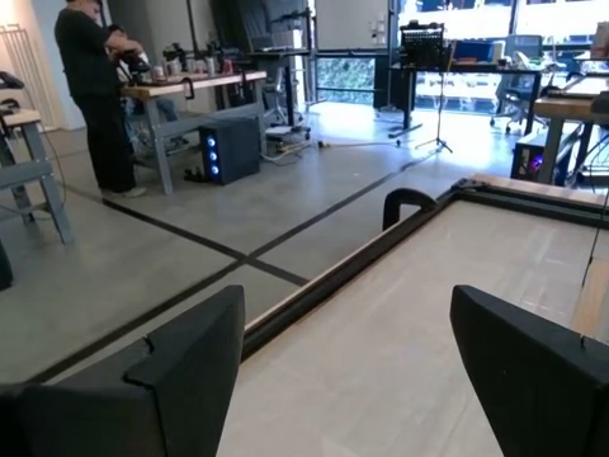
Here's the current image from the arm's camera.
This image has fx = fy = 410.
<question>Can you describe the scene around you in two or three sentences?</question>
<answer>I'm looking across a workshop-like room with a grey floor, wooden-topped workbenches, desks and electronic equipment. My black gripper fingers are over a pale, flat surface with a dark frame along its edge. Someone in dark clothes stands at a bench on the left, and bright windows line the back.</answer>
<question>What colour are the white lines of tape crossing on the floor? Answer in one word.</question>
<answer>Black</answer>
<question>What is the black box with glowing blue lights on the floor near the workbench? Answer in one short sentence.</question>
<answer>It's a desktop computer tower.</answer>
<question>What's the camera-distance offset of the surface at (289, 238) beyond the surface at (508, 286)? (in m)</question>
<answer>1.83 m</answer>
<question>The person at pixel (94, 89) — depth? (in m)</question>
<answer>2.59 m</answer>
